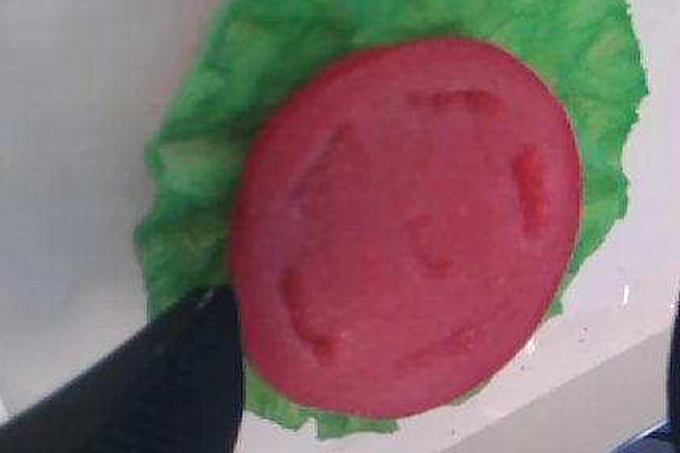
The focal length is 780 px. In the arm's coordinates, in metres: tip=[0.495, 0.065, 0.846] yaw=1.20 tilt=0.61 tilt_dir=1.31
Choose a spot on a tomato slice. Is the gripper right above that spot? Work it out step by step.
Tomato slice: pixel (407, 222)
Spot straight below the gripper: (353, 240)
Error right in the image ≈ 0.012 m
Error up in the image ≈ 0.000 m
Image right, in the arm's axes = (cos(yaw), sin(yaw)) = (cos(1.20), sin(1.20)) = (0.362, 0.932)
Image up, in the arm's axes = (-sin(yaw), cos(yaw)) = (-0.932, 0.362)
Move = error right · image right + error up · image up = 0.012 · (0.362, 0.932) + 0.000 · (-0.932, 0.362) = (0.004, 0.011) m
Goal = tip + move = (0.495, 0.065) + (0.004, 0.011) = (0.499, 0.076) m
Length of the move = √(0.004² + 0.011²) = 0.012 m
Lined up (within 0.02 m)? 0.012 < 0.02, so yes
